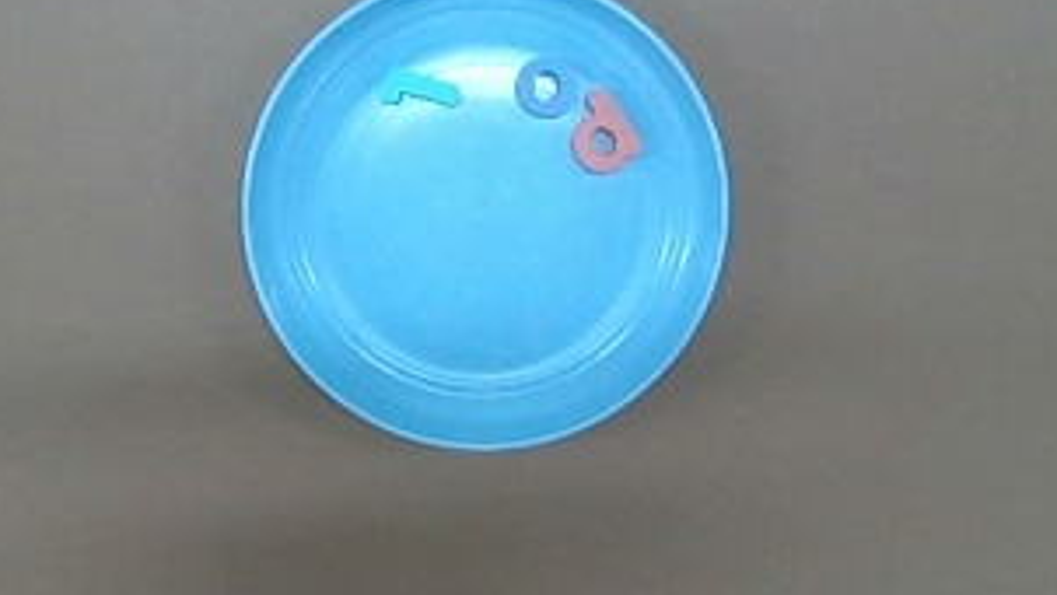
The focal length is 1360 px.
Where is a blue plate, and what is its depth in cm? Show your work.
Location: (484, 211)
Edges: (243, 210), (726, 210)
Size in the image = 726 - 243 = 483 px
Actual size ≈ 19.6 cm
Depth = focal length × actual size / size in the image = 1360 × 19.6 / 483 = 55.2 cm
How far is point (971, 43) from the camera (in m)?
0.557
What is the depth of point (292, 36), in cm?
56.5
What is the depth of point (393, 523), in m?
0.596
